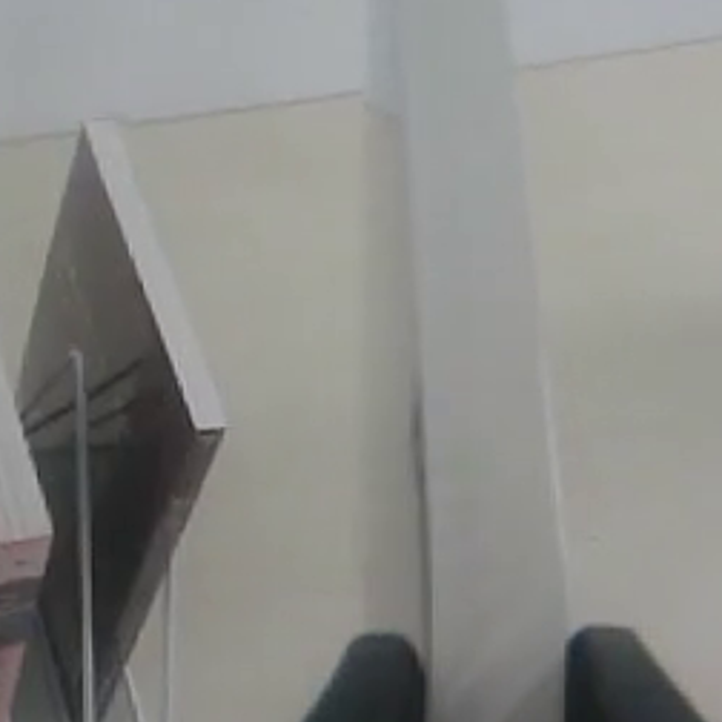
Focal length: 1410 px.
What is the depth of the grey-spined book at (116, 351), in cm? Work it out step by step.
True size ~ 18.4 cm
Edge pixels: (94, 124), (143, 617)
Size in the image = sqrt((143 - 94)**2 + (617 - 124)**2) = 495 px
Depth = focal length * true size / size in the image = 1410 * 18.4 / 495 = 52.4 cm
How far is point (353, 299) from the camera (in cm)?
79.2
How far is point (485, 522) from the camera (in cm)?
10.6
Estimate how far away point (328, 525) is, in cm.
69.3
